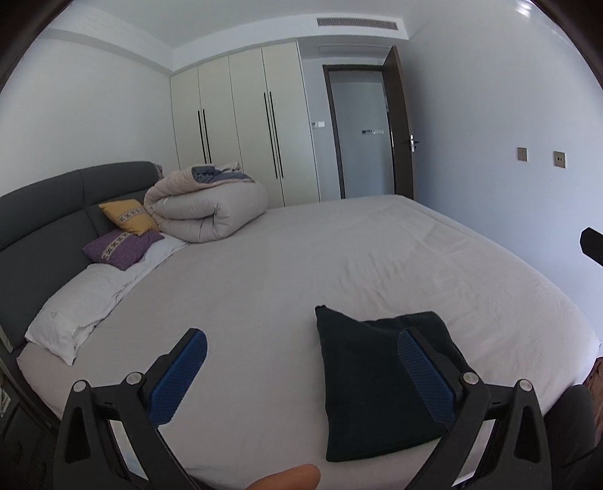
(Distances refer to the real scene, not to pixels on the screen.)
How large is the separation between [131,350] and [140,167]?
5.993 ft

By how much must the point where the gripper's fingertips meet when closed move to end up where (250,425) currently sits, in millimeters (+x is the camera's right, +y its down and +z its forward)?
(-78, 218, 154)

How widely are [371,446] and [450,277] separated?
1.657 ft

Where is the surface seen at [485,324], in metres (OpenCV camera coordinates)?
(0.386, 0.133, 0.362)

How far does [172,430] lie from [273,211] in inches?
65.32

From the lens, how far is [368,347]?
1.296ft

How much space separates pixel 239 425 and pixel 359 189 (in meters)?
4.241

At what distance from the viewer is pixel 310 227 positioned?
1.206m

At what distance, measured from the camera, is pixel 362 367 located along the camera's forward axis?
0.359 meters

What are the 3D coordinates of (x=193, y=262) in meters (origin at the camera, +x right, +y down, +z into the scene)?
(-0.503, 0.008, 0.994)

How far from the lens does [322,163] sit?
2.907 metres

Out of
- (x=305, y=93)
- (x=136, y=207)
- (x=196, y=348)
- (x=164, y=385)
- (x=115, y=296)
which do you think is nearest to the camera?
(x=164, y=385)

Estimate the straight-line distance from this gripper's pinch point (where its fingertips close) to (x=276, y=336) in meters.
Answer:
0.376

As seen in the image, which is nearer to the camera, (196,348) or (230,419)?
(196,348)

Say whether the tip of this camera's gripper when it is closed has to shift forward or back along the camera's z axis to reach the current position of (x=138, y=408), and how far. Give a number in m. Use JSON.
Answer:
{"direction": "back", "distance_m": 0.082}

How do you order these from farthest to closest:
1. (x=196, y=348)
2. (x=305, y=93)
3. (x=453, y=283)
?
(x=305, y=93) → (x=453, y=283) → (x=196, y=348)

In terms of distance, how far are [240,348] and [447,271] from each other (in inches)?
23.36

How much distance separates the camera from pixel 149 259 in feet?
3.526

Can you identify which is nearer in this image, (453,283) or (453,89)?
(453,283)

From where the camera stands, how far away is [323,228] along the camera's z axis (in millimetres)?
1141

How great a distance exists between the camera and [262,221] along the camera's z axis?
4.892ft

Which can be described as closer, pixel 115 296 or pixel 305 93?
pixel 115 296

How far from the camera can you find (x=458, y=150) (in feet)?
5.316

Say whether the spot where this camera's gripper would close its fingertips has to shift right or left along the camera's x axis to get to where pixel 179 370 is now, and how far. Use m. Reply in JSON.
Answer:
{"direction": "left", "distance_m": 0.051}

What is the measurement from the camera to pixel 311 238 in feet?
3.384

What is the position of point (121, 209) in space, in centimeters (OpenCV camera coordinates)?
(-118.7, -34.3, 115.1)

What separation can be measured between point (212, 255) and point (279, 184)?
1.950 meters
